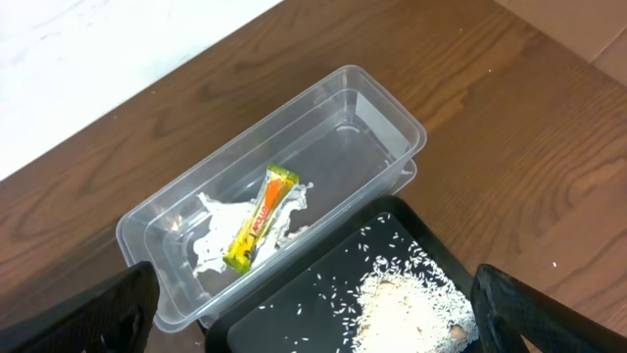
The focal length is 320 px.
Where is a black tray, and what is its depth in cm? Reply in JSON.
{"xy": [293, 314], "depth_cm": 36.8}
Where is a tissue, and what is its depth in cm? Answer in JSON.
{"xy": [212, 249], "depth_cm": 39.6}
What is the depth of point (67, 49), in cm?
41.6
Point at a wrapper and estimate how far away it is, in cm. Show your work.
Position in the image: (261, 220)
Opposite edges: (236, 269), (286, 168)
Apparent span = √((286 − 236)² + (269 − 168)²) = 113 px
Actual span ≈ 13.5 cm
Depth = focal length × actual span / apparent span = 320 × 13.5 / 113 = 38.2 cm
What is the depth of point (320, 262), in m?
0.386
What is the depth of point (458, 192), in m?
0.403
